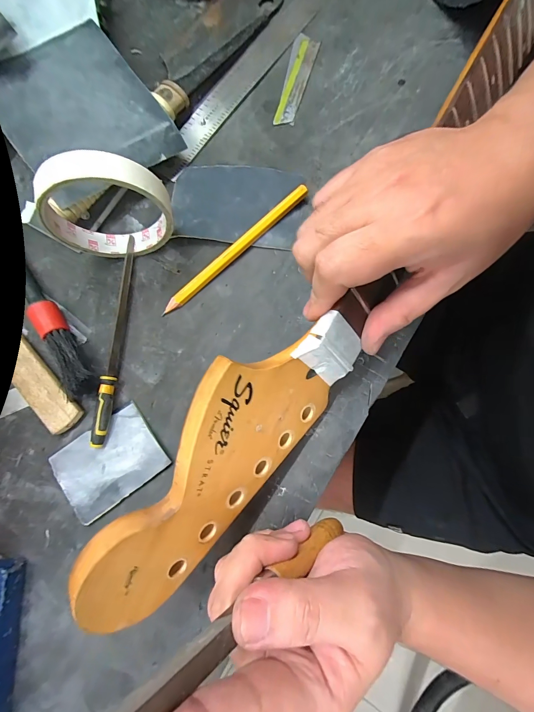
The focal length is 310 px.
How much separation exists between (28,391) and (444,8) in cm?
50.7

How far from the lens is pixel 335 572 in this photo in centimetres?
16.6

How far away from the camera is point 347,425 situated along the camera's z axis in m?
0.231

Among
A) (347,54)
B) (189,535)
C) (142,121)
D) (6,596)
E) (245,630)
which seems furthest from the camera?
(347,54)

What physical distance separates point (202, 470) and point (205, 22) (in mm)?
418

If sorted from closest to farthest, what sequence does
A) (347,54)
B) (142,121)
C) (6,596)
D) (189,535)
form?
(189,535) → (6,596) → (142,121) → (347,54)

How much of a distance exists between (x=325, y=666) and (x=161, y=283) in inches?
10.25

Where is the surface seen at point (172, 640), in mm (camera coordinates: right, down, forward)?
(-63, 189, 204)

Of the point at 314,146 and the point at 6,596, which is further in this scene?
the point at 314,146

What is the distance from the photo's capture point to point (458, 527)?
15.57 inches

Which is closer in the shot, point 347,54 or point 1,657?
point 1,657

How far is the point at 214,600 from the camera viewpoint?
155mm

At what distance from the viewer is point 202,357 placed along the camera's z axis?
241 mm

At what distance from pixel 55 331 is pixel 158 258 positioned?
9.6cm

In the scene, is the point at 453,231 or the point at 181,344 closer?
the point at 453,231

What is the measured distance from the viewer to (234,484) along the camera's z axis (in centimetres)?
18.8

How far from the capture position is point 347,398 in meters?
0.234

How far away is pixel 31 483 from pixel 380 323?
27.3cm

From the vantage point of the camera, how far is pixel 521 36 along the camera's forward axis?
0.825 ft

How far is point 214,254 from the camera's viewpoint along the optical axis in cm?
25.7

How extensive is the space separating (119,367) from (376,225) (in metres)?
0.206

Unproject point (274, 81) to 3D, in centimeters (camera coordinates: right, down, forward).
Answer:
(0.7, -25.7, 28.6)

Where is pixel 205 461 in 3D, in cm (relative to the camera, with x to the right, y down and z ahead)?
(-3.4, 5.8, 16.9)
